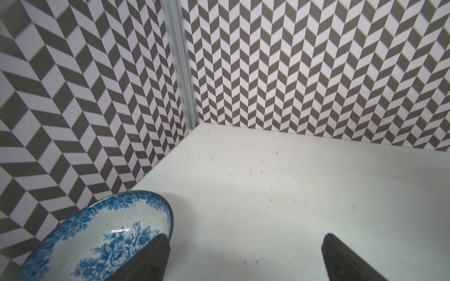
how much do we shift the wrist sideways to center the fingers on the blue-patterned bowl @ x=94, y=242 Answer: 0.19 m left, more or less.
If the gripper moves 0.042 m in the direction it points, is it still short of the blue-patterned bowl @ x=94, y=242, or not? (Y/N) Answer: Y
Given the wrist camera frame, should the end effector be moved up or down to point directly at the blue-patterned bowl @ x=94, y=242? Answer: Down from the camera's view.
